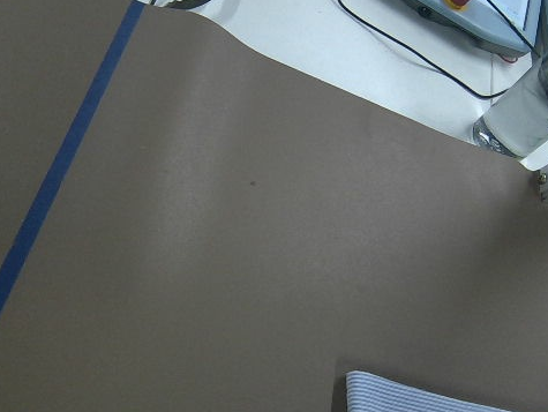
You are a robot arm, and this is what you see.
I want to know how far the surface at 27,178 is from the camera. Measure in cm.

32.1 centimetres.

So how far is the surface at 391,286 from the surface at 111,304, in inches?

7.6 inches.

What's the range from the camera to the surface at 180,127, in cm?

37.4 centimetres.

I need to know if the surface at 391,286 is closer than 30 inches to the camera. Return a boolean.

True

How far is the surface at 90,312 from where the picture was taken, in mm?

302 millimetres.

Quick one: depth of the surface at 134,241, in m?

0.328 metres.

